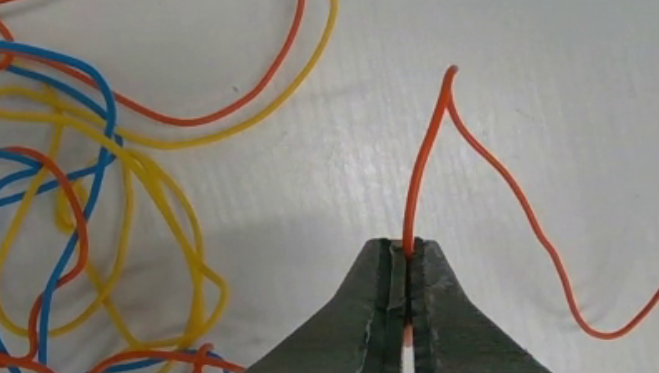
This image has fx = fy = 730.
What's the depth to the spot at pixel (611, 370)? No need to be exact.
~23 centimetres
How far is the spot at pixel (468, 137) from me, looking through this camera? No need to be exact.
~22 centimetres
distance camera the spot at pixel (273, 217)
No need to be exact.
~21 centimetres
